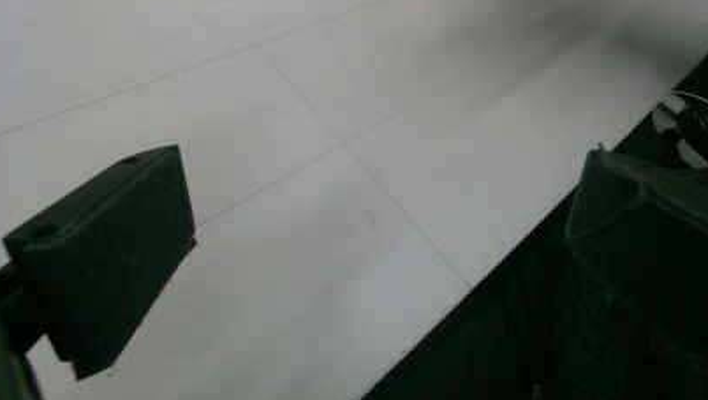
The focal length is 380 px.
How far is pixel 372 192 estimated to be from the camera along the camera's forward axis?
21.5 cm

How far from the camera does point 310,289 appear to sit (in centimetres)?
18.2

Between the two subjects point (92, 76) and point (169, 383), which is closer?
point (169, 383)

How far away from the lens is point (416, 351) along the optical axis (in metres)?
0.182

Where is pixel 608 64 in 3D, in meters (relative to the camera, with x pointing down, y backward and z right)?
(-0.118, -0.328, 0.221)

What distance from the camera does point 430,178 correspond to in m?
0.228

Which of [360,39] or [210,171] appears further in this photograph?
[360,39]

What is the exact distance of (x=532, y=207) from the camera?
236mm

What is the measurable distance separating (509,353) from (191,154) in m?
0.197

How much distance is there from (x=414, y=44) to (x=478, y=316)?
0.195 metres

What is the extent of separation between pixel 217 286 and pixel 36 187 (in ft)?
0.317

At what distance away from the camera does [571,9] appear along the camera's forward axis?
357mm

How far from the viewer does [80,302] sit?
0.062 meters

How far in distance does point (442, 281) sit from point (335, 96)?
0.130m

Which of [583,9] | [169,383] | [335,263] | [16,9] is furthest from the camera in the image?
[583,9]

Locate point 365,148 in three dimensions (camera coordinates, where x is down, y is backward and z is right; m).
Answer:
(-0.030, -0.228, 0.007)

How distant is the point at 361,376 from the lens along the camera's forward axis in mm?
169

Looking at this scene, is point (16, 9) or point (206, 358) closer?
point (206, 358)

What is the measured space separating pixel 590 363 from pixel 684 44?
0.355 m

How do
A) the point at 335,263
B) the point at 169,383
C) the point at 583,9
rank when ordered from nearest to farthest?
the point at 169,383
the point at 335,263
the point at 583,9

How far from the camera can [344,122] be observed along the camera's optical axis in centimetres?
23.4

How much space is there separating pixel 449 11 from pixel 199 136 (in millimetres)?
228

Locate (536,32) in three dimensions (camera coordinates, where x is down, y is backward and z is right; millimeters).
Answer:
(-144, -325, 157)
